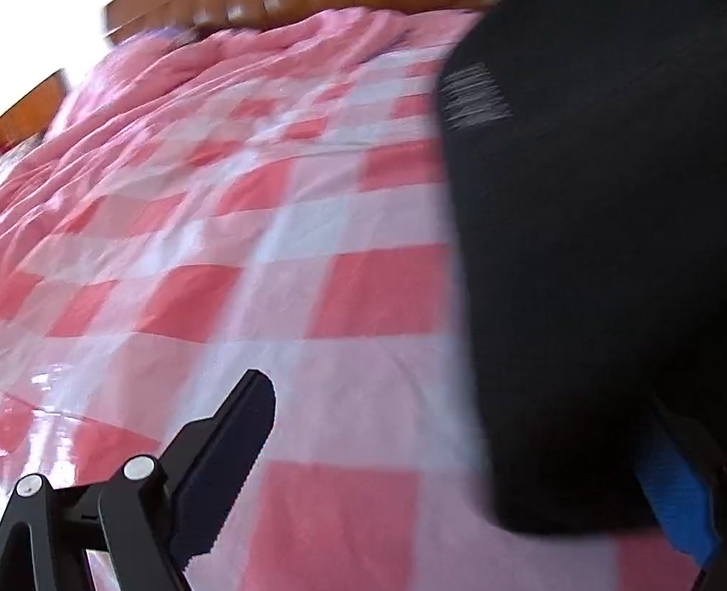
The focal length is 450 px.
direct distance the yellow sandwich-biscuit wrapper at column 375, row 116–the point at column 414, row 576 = Not in view
can see the pink checked bed = Yes
